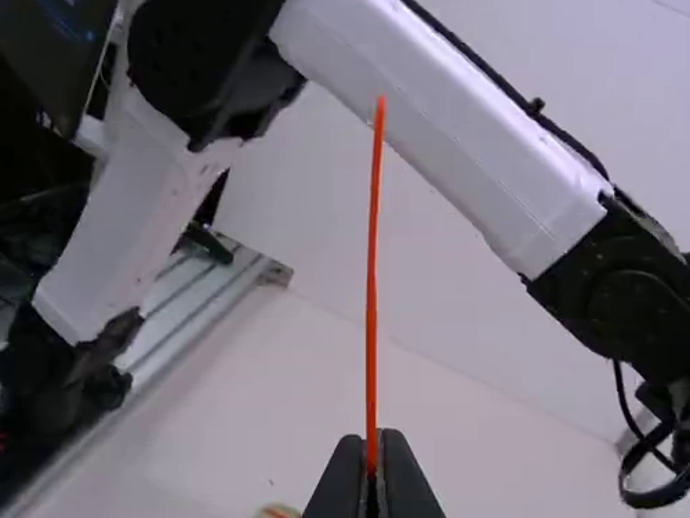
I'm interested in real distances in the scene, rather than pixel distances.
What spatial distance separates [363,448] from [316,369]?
69.9 centimetres

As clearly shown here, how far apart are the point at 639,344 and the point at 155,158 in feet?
0.91

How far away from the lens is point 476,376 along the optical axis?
2.944ft

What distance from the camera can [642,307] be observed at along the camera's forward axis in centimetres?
22.9

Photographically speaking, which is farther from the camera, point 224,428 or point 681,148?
point 681,148

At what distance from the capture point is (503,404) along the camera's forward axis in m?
0.87

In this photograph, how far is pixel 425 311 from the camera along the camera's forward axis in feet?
2.89

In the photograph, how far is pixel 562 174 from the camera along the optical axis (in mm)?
233

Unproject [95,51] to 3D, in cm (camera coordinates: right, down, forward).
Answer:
(-26.5, -22.1, 58.8)

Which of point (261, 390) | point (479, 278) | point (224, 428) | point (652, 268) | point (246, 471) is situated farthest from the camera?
point (479, 278)

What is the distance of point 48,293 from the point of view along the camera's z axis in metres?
0.39

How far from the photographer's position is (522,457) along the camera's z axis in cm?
76.9

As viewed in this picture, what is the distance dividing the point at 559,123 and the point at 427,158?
21.54 inches

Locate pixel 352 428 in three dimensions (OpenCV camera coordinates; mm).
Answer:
(10, 218, 693)

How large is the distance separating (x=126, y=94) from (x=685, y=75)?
67.6 centimetres

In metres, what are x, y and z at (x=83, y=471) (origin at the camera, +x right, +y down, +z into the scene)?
(-0.244, 0.199, 0.512)

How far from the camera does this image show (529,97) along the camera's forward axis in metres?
0.72

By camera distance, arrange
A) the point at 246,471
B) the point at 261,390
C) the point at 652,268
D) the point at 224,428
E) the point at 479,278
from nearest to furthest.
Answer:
the point at 652,268, the point at 246,471, the point at 224,428, the point at 261,390, the point at 479,278

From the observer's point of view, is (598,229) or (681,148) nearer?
(598,229)

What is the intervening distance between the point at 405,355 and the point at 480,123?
0.68 meters

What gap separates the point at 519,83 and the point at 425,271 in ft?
1.02

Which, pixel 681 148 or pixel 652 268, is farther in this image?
pixel 681 148

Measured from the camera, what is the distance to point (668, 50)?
662mm
